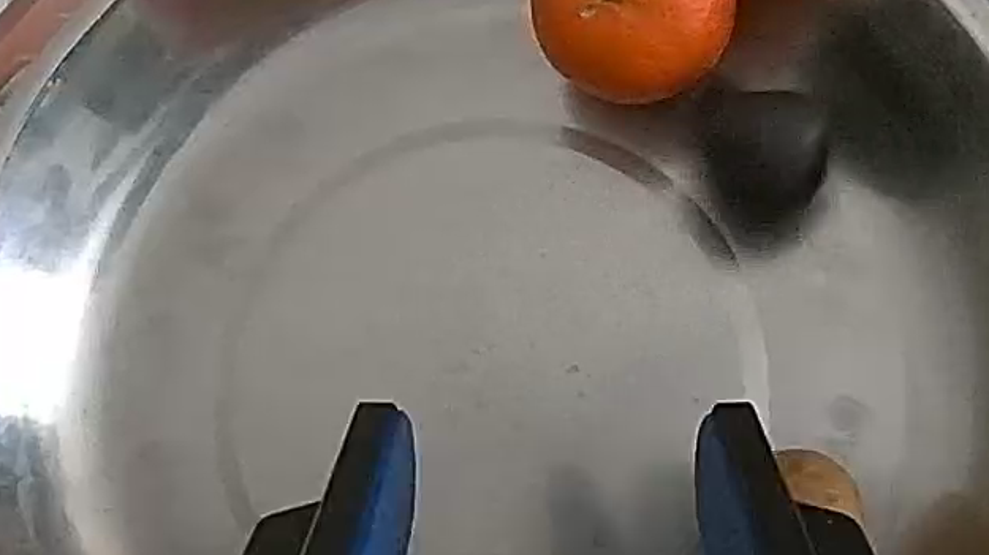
[request] A graduated filter darkens the photo progressively toward its bottom edge. Which of the orange near x=633, y=18 or the blurred dark fruit near x=765, y=144 gets darkened more?
[reply] The blurred dark fruit
[request] Moving the blurred dark fruit near x=765, y=144 the least distance sideways to touch a side border, which border, right or left, would it touch?
[reply] Right
